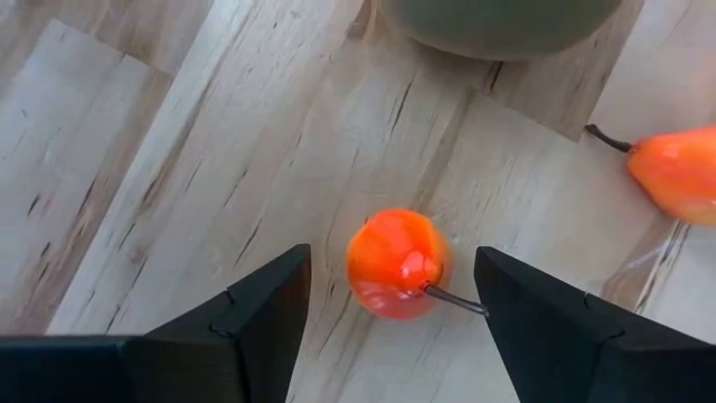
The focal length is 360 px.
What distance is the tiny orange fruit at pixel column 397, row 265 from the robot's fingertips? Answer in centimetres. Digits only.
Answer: 1.3
